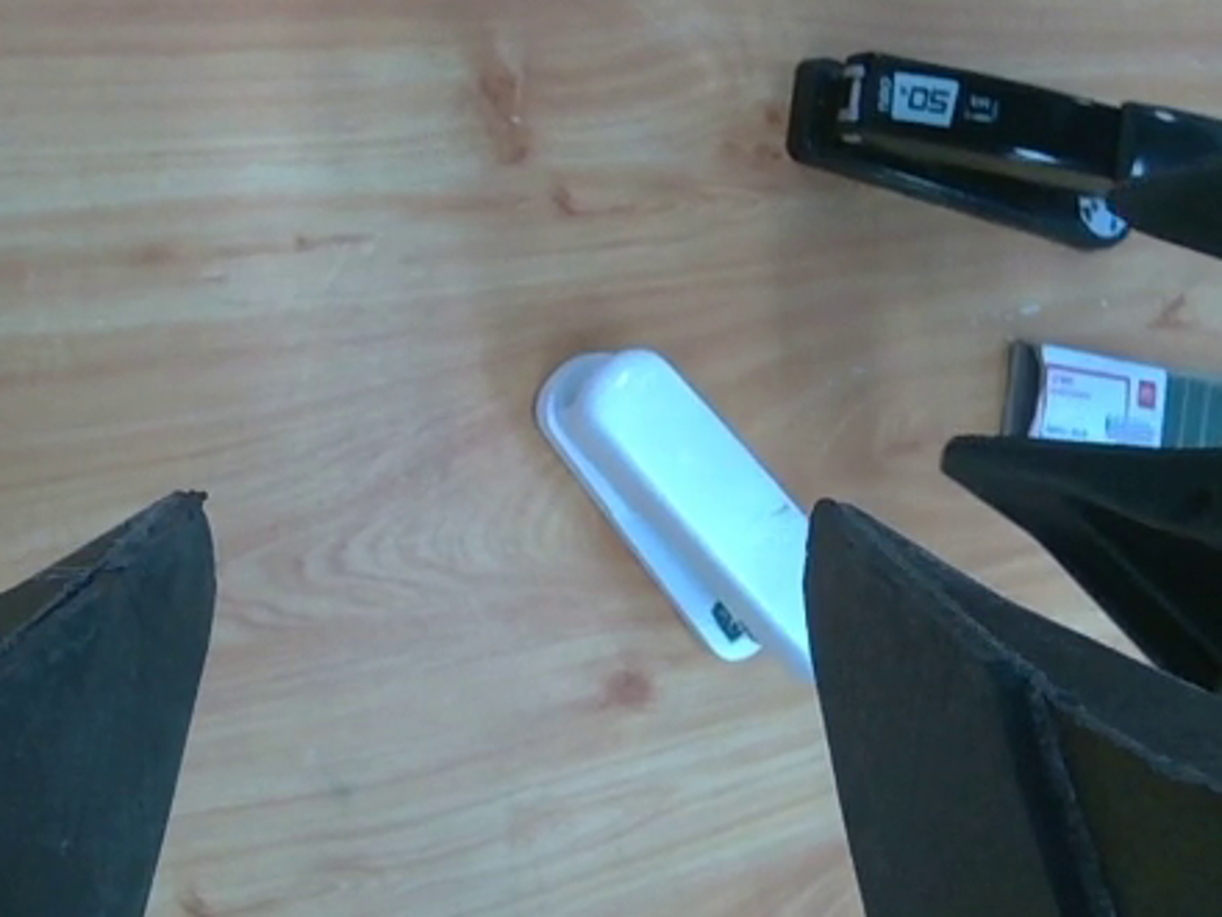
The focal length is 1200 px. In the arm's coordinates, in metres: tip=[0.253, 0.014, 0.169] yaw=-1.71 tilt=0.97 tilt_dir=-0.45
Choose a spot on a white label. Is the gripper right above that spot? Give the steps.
White label: at (923, 95)
Where the gripper would land: (238, 460)
Gap right in the image ≈ 0.187 m
Gap up in the image ≈ 0.105 m
Image right, in the arm's axes = (cos(yaw), sin(yaw)) = (cos(-1.71), sin(-1.71)) = (-0.139, -0.990)
Image up, in the arm's axes = (-sin(yaw), cos(yaw)) = (0.990, -0.139)
Move = gap right · image right + gap up · image up = 0.187 · (-0.139, -0.990) + 0.105 · (0.990, -0.139) = (0.078, -0.200) m
Goal = tip + move = (0.253, 0.014) + (0.078, -0.200) = (0.331, -0.186) m
Distance to move = √(0.078² + (-0.200)²) = 0.215 m
Lined up (within 0.02 m)? 0.215 ≥ 0.02, so no
